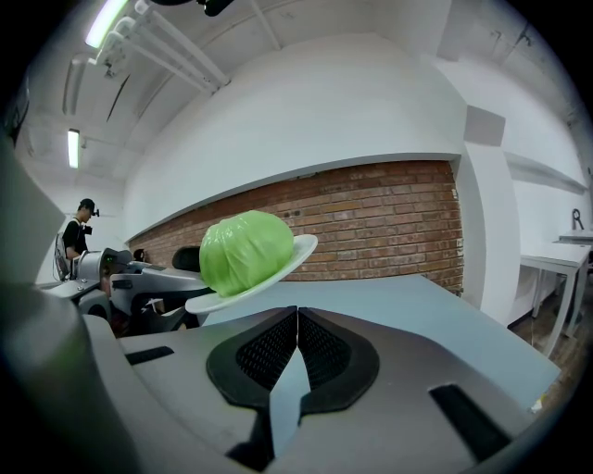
**Question:** Need depth of the surface at (360, 194) from the camera.
**Answer:** ~0.742 m.

**Question:** Out of the surface at (243, 313) and the surface at (424, 192), which is closer in?
**Answer:** The surface at (243, 313).

**Question:** Depth of the surface at (425, 192) from the viewer?
**Answer:** ~0.618 m.

**Question:** What's the distance to the surface at (310, 129) from the camera position?
**Answer:** ~0.686 m.

**Question:** What's the depth to the surface at (268, 305)?
**Answer:** ~0.567 m.

**Question:** Between the surface at (425, 192) and the surface at (310, 129), how far is it?
**Answer:** ~0.758 m.

**Question:** Please verify whether the lens is less than 1 m from the surface at (340, 127). (Y/N)
**Answer:** Y.

